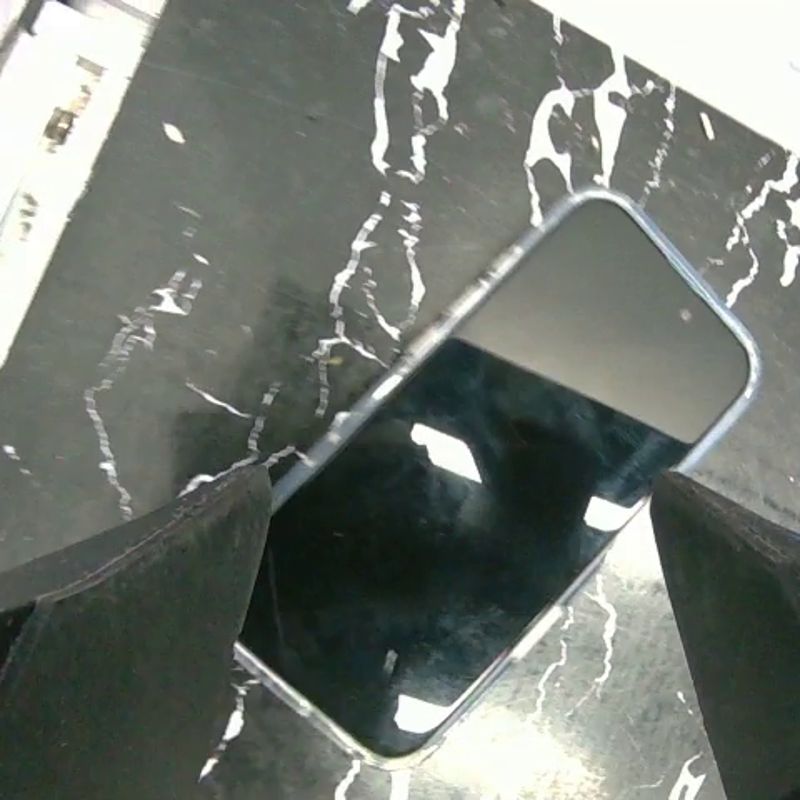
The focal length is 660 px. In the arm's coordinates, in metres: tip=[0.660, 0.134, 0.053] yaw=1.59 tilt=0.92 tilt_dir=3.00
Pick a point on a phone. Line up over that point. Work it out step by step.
Phone: at (437, 529)
Going straight down, the gripper lands at: (446, 479)
Gap right in the picture ≈ -0.002 m
Gap up in the picture ≈ -0.013 m
Picture right, in the arm's axes = (cos(yaw), sin(yaw)) = (cos(1.59), sin(1.59)) = (-0.019, 1.000)
Picture up, in the arm's axes = (-sin(yaw), cos(yaw)) = (-1.000, -0.019)
Move = gap right × picture right + gap up × picture up = -0.002 × (-0.019, 1.000) + (-0.013) × (-1.000, -0.019) = (0.013, -0.002) m
Target = tip + move = (0.660, 0.134) + (0.013, -0.002) = (0.673, 0.132) m
Distance to move = √(0.013² + (-0.002)²) = 0.013 m
Lined up before moving (within 0.02 m)? 0.013 < 0.02, so yes
